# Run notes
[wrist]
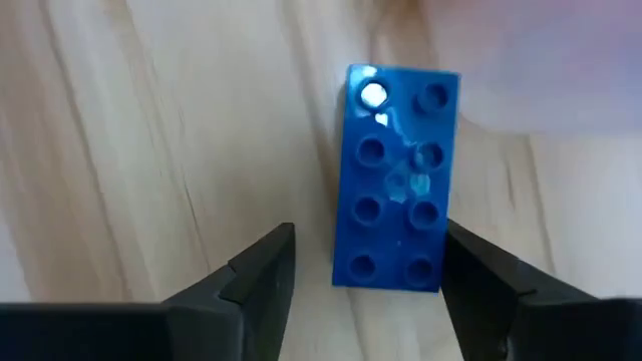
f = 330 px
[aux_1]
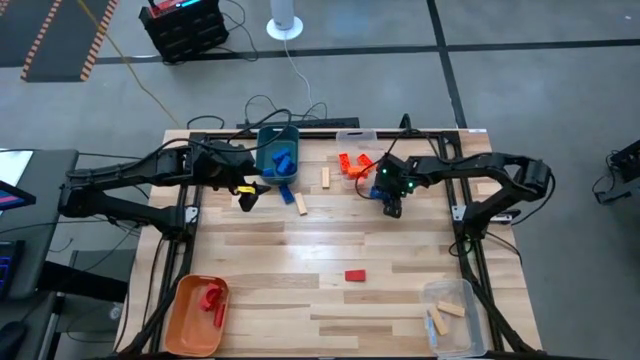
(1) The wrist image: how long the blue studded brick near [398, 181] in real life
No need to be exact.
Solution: Maybe 62 mm.
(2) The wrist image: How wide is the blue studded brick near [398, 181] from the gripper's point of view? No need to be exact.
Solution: About 31 mm.
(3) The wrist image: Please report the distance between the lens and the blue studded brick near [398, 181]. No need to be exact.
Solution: It's about 91 mm away.
